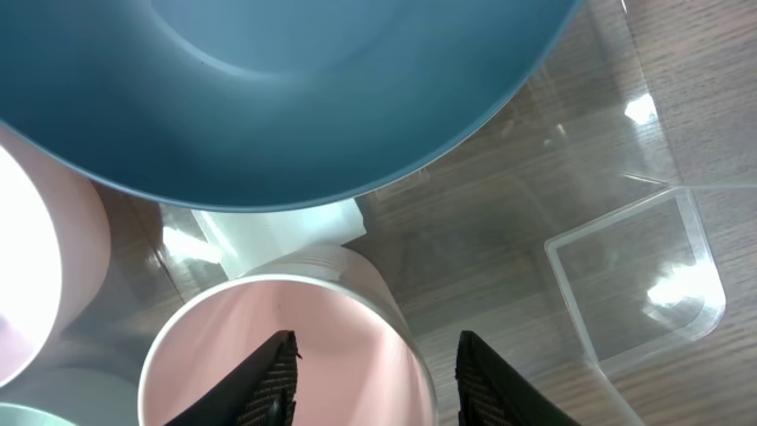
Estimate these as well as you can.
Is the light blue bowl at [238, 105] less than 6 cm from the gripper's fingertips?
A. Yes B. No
B
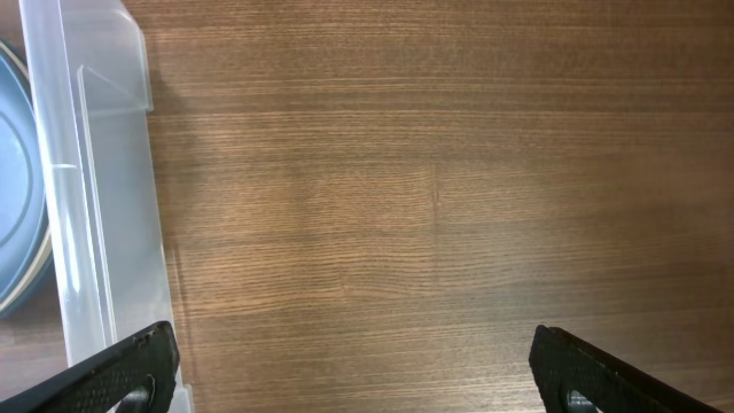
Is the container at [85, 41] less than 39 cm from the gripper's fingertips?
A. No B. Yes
B
